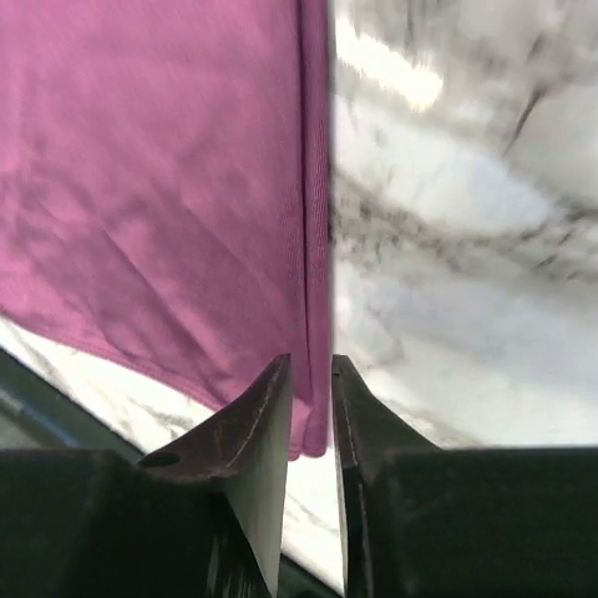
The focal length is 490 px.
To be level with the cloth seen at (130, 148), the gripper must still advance 71 millimeters.
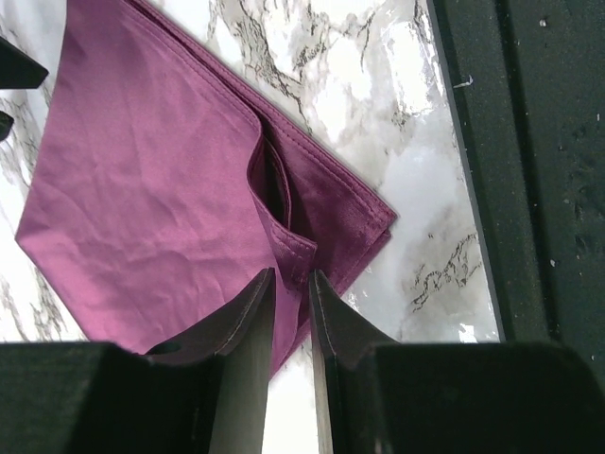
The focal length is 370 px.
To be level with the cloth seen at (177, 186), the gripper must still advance 81 millimeters.
